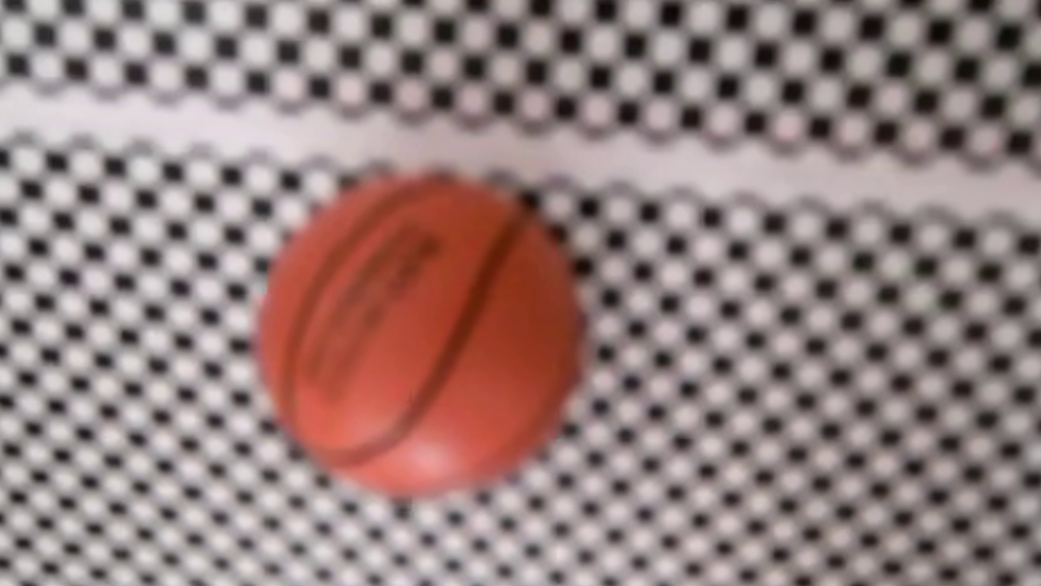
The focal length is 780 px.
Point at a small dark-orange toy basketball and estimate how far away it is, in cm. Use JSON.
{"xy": [424, 315], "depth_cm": 12.5}
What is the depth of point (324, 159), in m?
0.175
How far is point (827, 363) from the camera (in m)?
0.187
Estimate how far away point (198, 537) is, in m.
0.205
